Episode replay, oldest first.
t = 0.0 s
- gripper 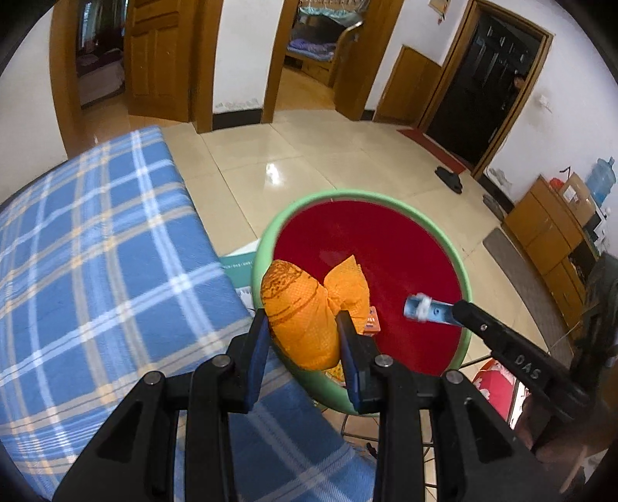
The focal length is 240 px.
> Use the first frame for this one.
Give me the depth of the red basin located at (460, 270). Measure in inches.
9.6
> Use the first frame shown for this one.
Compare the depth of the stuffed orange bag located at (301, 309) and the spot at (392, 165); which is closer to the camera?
stuffed orange bag located at (301, 309)
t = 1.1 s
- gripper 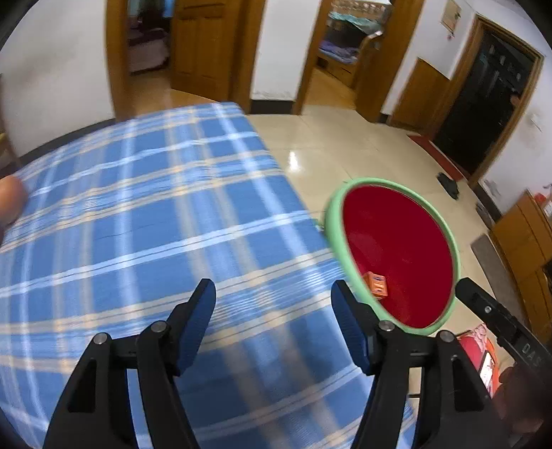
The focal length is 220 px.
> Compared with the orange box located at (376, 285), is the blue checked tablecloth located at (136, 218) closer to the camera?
yes
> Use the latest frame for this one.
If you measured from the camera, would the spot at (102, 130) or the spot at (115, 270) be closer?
spot at (115, 270)
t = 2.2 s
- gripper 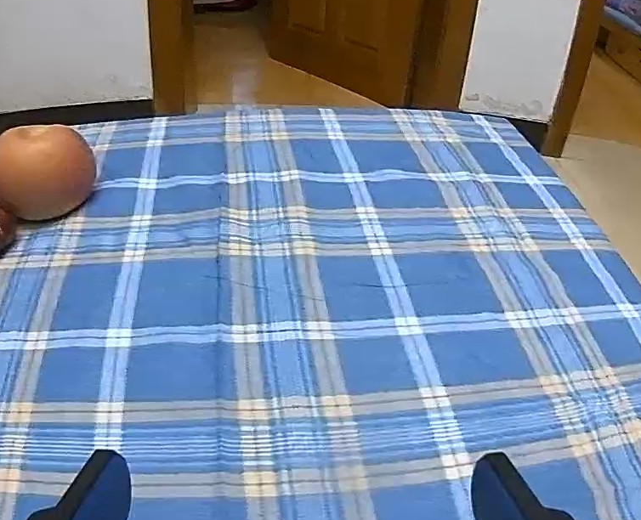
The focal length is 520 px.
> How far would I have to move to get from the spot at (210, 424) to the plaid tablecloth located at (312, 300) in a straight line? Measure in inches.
3.7
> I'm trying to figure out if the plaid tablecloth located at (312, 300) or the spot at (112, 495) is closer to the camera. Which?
spot at (112, 495)
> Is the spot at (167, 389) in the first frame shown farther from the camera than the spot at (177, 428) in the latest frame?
no
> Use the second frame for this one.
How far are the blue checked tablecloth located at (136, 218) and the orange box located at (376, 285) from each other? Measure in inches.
16.9
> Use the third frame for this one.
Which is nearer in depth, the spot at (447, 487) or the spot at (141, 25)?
spot at (447, 487)
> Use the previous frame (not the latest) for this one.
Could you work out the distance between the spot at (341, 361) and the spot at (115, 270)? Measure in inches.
8.0
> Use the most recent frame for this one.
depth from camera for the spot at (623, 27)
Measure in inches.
126.2
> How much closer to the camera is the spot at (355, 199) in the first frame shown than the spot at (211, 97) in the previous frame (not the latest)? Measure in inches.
51.6
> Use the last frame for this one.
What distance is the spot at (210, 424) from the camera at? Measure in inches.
8.7
